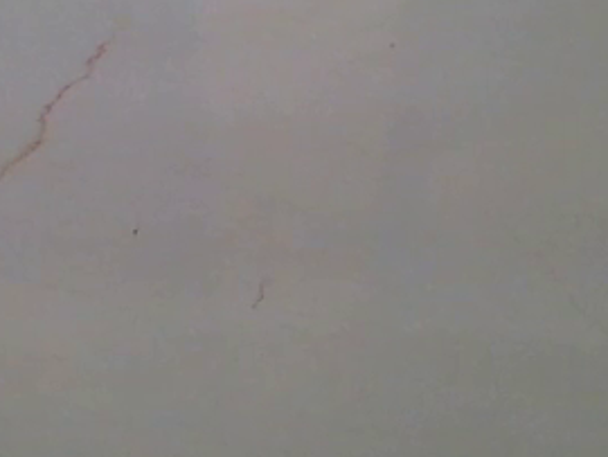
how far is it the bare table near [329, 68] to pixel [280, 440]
10.7 centimetres
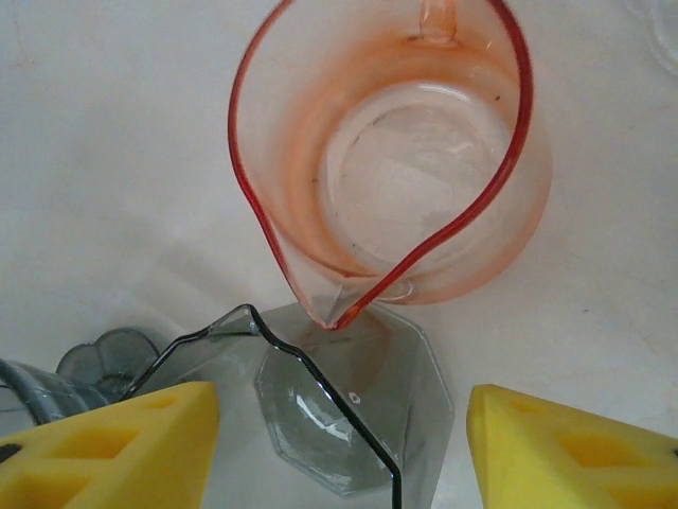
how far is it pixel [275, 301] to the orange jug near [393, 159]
8.5 centimetres
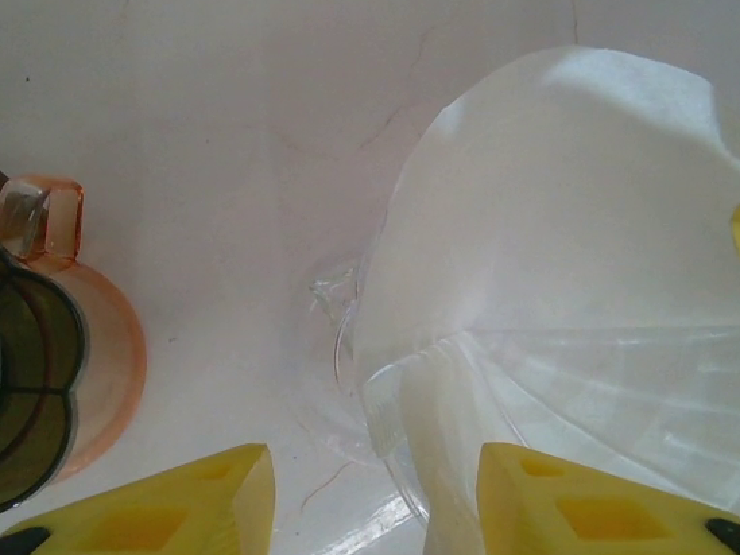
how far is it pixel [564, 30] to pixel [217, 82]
22.2 centimetres
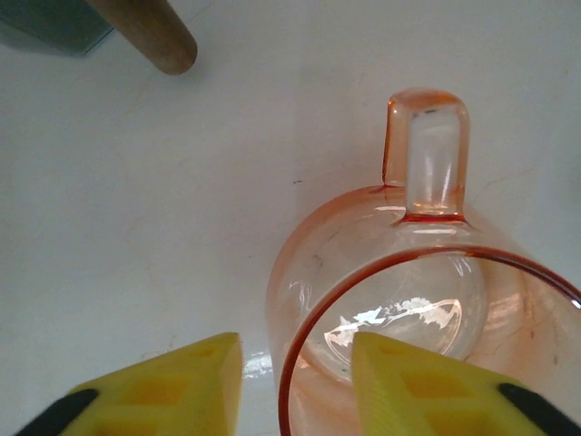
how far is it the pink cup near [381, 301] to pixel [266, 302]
5.3 centimetres
